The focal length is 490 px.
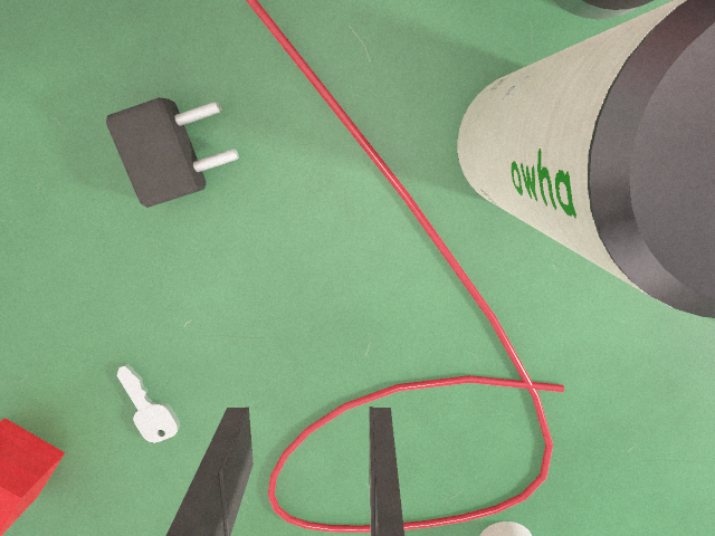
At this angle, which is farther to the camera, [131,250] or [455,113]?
[131,250]

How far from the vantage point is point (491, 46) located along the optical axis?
0.189m

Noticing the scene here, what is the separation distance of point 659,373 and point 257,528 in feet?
0.699

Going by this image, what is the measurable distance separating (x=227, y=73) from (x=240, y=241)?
6.9 cm

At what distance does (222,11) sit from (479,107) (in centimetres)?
10.7

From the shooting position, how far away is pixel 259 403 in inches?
9.26

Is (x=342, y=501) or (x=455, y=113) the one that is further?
(x=342, y=501)

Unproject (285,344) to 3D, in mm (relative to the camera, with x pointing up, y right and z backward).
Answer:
(-36, -34, -226)

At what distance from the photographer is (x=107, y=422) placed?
241 mm

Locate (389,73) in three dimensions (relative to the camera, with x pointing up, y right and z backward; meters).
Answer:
(0.078, 0.013, -0.193)

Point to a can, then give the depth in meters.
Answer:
(612, 151), 0.072 meters

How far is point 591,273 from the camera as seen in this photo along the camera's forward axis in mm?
212

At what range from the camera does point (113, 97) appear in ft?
0.655

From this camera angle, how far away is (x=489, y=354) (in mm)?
224

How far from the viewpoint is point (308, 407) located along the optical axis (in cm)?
23.5

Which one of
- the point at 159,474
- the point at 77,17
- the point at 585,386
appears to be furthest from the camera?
the point at 159,474

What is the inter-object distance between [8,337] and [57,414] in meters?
0.044

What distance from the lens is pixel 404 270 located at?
0.705 ft

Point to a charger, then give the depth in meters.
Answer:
[162,150], 0.189 meters

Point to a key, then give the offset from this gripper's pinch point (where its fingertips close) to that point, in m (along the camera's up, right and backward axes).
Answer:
(149, 409), offset (-0.033, -0.090, -0.133)
